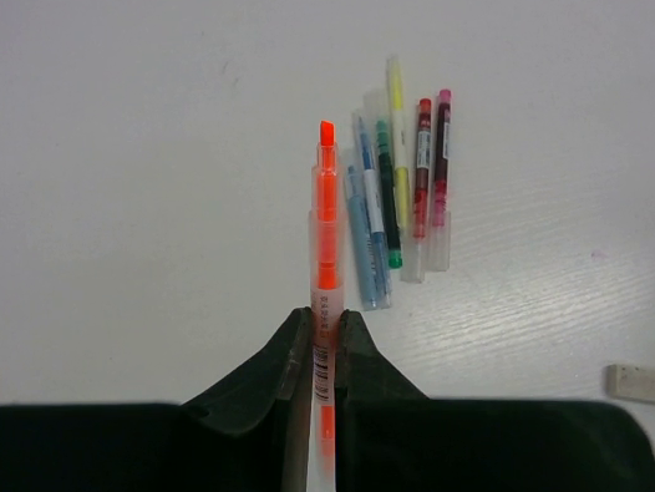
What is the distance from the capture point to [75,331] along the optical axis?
34.1 cm

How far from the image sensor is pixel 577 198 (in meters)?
0.34

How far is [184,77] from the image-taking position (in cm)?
39.4

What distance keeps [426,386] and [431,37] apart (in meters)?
0.27

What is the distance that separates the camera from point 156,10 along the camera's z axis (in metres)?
0.41

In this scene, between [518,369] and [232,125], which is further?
[232,125]

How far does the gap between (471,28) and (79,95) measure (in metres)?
0.32

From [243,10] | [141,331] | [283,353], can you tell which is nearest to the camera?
[283,353]

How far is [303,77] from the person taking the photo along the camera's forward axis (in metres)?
0.39

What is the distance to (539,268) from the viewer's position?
33.2 centimetres

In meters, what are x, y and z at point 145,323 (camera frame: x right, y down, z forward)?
(-0.126, 0.054, 0.339)

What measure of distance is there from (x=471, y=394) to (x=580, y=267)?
0.386 ft

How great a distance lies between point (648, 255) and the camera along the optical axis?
329 millimetres

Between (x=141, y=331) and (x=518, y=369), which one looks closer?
(x=518, y=369)

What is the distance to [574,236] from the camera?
13.25 inches

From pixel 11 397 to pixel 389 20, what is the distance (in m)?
0.40

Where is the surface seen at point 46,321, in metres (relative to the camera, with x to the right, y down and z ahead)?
(-0.197, 0.054, 0.344)

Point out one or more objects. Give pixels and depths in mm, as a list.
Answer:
- table (92, 111): 391 mm
- loose pens (381, 198): 351 mm
- orange pen (326, 223): 122 mm
